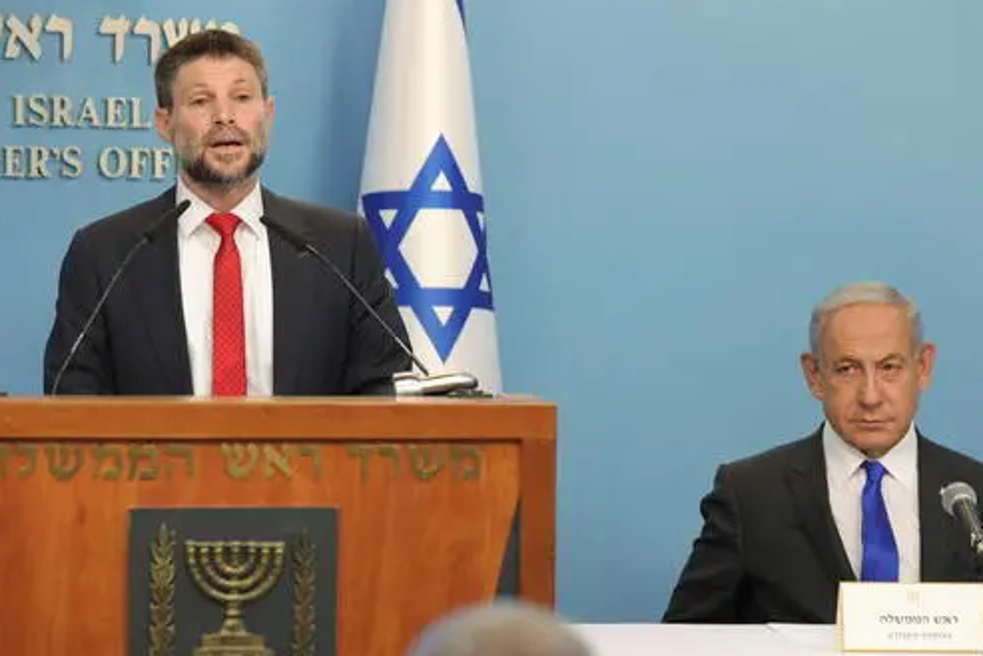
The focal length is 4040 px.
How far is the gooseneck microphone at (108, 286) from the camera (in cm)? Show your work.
Opposite edges: (180, 201), (46, 393)
True size across the view ~ 37.0 cm
Size in the image = sqrt((180 - 46)**2 + (393 - 201)**2) = 234 px
Distance = focal length * true size / size in the image = 4040 * 37.0 / 234 = 638.8 cm
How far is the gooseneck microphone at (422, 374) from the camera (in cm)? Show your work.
Opposite edges: (265, 216), (486, 396)
True size across the view ~ 38.9 cm
Size in the image = sqrt((486 - 265)**2 + (396 - 216)**2) = 285 px
Distance = focal length * true size / size in the image = 4040 * 38.9 / 285 = 551.4 cm
